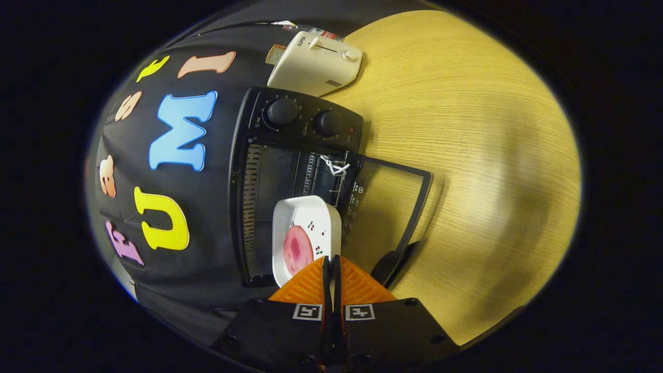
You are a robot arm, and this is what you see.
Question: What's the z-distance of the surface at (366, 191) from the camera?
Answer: 25.4 centimetres

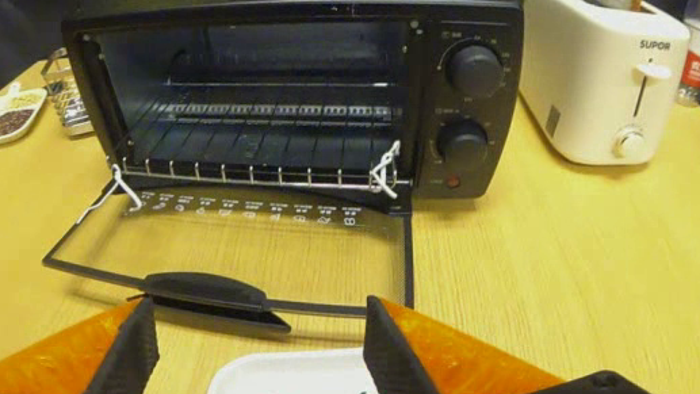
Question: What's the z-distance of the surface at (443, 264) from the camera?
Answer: 33.0 centimetres

